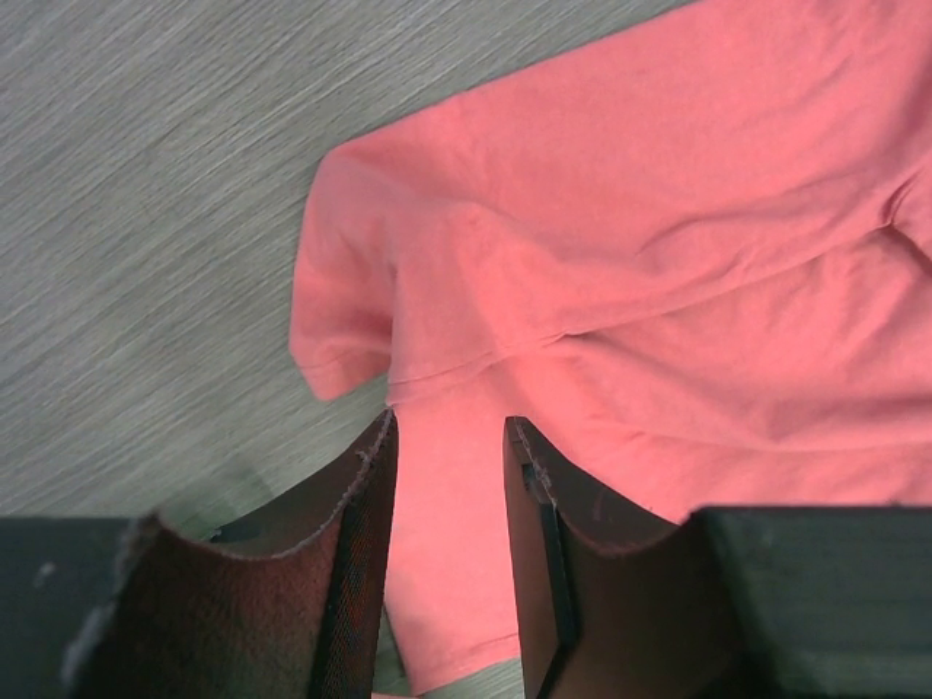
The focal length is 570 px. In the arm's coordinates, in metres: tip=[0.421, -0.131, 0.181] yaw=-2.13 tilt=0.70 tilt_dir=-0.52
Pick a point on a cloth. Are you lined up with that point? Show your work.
Cloth: pixel (648, 243)
Going straight down, the gripper lands at: (464, 355)
Offset right in the image ≈ 0.094 m
Offset up in the image ≈ 0.047 m
Image right, in the arm's axes = (cos(yaw), sin(yaw)) = (cos(-2.13), sin(-2.13)) = (-0.531, -0.848)
Image up, in the arm's axes = (-sin(yaw), cos(yaw)) = (0.848, -0.531)
Move = offset right × image right + offset up × image up = 0.094 × (-0.531, -0.848) + 0.047 × (0.848, -0.531) = (-0.010, -0.105) m
Goal = tip + move = (0.421, -0.131) + (-0.010, -0.105) = (0.411, -0.236) m
Length of the move = √((-0.010)² + (-0.105)²) = 0.105 m
Lined up (within 0.02 m)? 0.105 ≥ 0.02, so no
